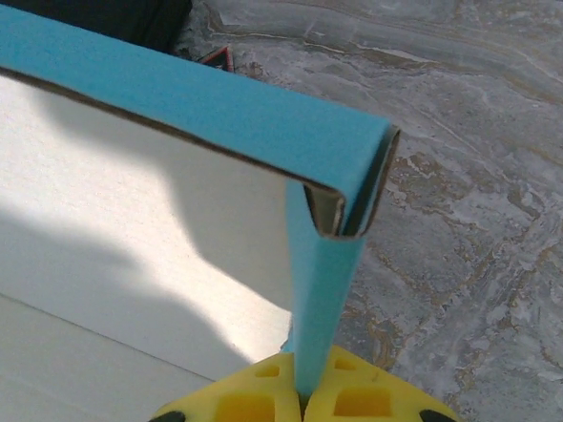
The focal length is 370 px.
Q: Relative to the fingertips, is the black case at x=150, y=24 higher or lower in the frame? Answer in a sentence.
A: In the frame, the black case at x=150, y=24 appears higher than the fingertips.
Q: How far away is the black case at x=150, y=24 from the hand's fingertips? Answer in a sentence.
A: The gap is 293 mm.
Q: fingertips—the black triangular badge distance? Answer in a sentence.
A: It's 294 mm.
